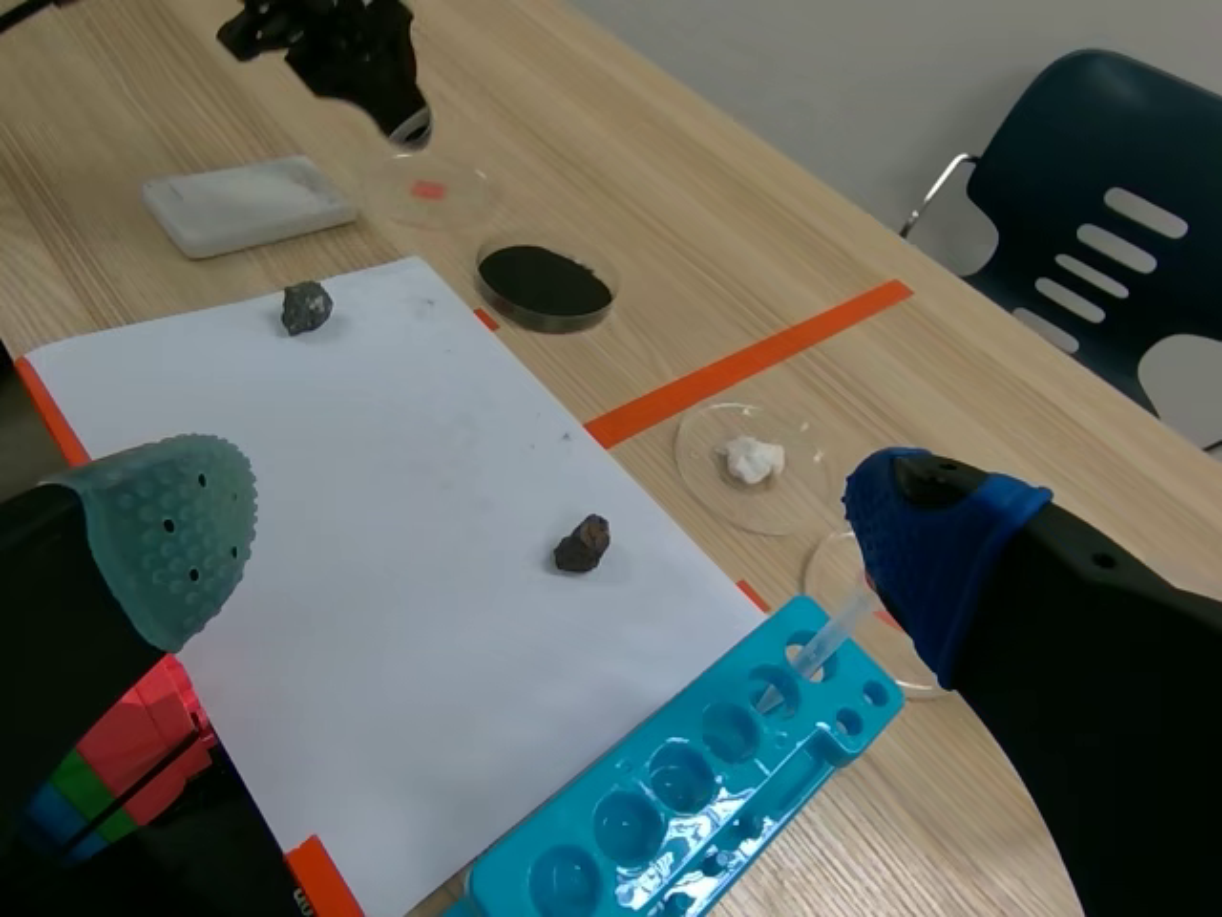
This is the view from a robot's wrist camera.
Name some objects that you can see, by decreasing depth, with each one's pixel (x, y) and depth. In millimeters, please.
- dark blue chair: [1100, 188], 1006 mm
- clear petri dish: [426, 188], 502 mm
- black powder dish: [529, 281], 456 mm
- clear petri dish: [804, 497], 402 mm
- white cotton ball: [751, 461], 393 mm
- dark rock: [306, 306], 379 mm
- clear petri dish: [835, 570], 374 mm
- dark rock: [583, 551], 325 mm
- white paper sheet: [451, 600], 313 mm
- blue test tube rack: [669, 818], 210 mm

